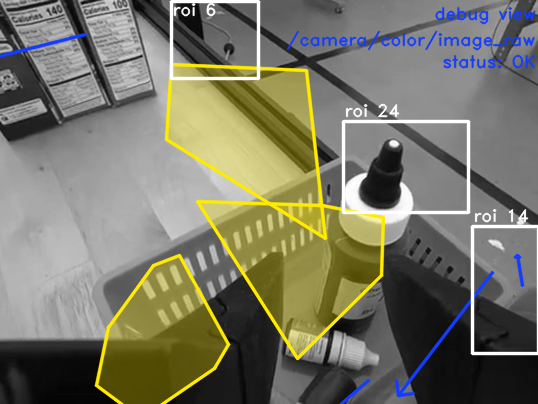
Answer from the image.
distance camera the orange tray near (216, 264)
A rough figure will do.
0.2 metres
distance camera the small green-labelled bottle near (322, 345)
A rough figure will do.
0.2 metres
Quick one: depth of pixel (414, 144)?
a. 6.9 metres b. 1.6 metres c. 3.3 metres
b. 1.6 metres
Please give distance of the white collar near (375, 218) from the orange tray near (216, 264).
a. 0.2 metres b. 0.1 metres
b. 0.1 metres
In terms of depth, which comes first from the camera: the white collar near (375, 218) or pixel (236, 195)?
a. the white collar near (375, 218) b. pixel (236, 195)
a. the white collar near (375, 218)
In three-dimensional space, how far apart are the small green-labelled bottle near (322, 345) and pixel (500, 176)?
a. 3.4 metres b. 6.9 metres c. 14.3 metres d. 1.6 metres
d. 1.6 metres
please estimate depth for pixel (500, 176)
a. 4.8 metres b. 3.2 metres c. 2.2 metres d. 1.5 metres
d. 1.5 metres
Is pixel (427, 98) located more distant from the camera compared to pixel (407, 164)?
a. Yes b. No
a. Yes
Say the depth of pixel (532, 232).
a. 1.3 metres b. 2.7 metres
a. 1.3 metres
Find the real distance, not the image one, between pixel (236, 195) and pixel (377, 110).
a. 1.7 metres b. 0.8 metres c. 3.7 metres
a. 1.7 metres
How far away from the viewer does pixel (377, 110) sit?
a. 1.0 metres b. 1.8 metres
b. 1.8 metres
